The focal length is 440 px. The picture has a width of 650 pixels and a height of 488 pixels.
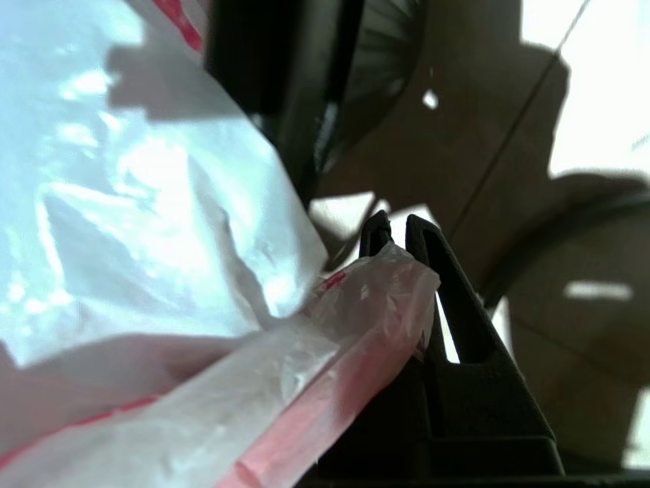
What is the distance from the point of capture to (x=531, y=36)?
0.840 ft

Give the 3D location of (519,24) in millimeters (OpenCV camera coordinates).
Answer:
(117, -133, 256)

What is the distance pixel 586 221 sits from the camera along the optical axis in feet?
0.912

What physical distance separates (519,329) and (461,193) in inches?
4.59

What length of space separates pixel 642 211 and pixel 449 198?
0.125 metres

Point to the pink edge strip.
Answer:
(336, 406)

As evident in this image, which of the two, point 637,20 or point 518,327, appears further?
point 518,327

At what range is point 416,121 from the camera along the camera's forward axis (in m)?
0.299

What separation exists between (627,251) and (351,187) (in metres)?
0.198

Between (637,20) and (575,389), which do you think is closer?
(637,20)

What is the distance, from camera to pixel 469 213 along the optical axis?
1.014ft

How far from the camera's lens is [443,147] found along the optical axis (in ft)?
0.979

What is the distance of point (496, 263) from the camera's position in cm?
31.5

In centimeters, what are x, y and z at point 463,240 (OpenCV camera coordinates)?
(10.2, -0.3, 31.8)

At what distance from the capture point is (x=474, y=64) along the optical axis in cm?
27.2

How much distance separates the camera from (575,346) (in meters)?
0.314

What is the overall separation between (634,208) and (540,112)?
87 millimetres
